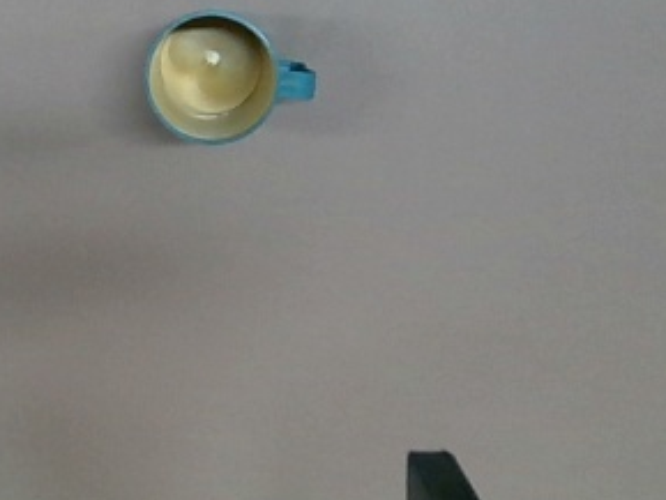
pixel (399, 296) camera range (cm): 68.5
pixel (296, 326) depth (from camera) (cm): 68.3
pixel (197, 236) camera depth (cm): 65.3
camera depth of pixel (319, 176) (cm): 65.1
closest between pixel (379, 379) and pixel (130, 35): pixel (130, 35)
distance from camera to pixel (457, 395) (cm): 71.5
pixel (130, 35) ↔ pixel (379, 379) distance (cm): 31.8
